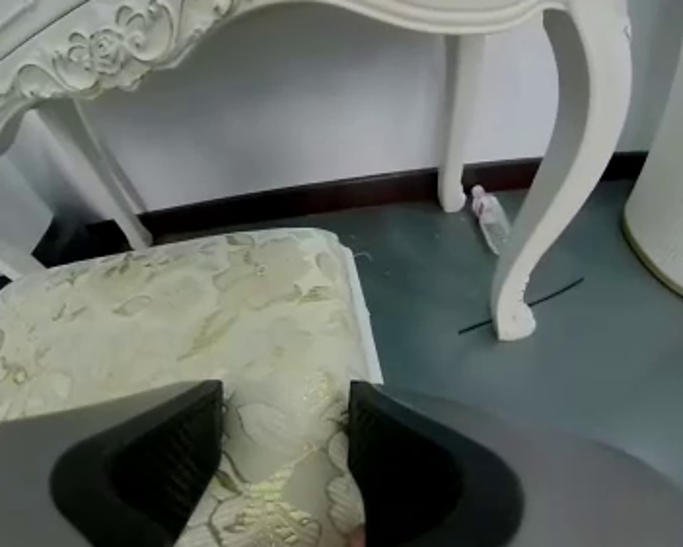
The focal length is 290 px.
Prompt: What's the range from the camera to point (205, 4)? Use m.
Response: approximately 0.151 m

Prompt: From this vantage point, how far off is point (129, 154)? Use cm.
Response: approximately 62.9 cm

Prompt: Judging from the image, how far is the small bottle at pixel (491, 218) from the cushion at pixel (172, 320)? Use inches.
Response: approximately 30.9 in

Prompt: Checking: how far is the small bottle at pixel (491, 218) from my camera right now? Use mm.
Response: approximately 732 mm

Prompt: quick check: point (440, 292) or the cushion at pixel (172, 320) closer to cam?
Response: the cushion at pixel (172, 320)

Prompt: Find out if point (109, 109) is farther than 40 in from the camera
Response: nope

